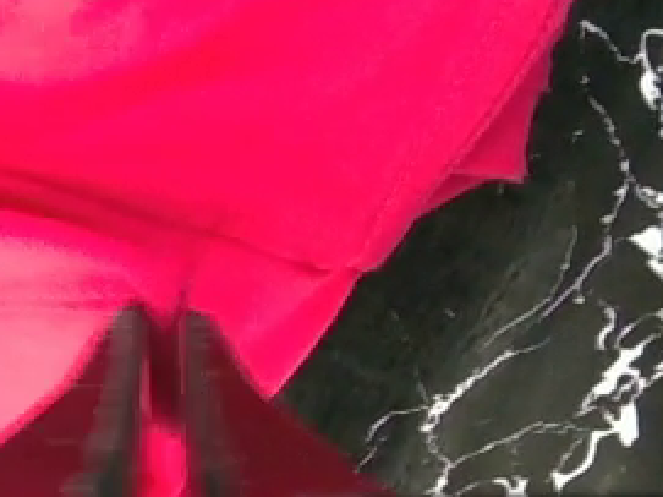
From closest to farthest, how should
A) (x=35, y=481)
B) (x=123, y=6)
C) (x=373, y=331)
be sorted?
(x=35, y=481) → (x=123, y=6) → (x=373, y=331)

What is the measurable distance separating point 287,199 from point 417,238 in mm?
42

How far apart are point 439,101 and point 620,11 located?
0.166ft

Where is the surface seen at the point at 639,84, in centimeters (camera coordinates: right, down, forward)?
(6.4, -3.5, 21.3)

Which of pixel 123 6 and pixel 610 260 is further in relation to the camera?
pixel 610 260

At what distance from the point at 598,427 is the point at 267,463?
159 millimetres

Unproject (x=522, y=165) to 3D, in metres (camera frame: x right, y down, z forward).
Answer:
(0.038, -0.017, 0.203)

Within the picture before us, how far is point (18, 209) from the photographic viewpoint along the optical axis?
18.6 centimetres

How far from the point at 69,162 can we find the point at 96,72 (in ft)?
0.064

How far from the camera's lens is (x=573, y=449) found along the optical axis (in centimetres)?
23.3

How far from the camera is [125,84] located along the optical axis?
0.181 m

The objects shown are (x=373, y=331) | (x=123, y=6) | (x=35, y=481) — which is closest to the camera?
(x=35, y=481)

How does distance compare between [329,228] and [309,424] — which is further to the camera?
[329,228]

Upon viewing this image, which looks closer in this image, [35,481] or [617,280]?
[35,481]

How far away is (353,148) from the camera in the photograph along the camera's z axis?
0.186m

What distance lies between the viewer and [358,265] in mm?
192

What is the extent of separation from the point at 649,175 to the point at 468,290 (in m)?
0.045

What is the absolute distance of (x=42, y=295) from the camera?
18.1cm

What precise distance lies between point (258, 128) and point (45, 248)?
0.047m

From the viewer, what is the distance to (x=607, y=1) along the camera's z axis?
0.208m

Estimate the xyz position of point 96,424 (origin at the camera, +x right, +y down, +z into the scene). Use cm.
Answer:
(-2.6, 2.0, 10.6)

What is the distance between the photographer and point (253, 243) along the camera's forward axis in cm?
19.0

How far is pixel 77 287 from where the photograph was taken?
0.587 feet
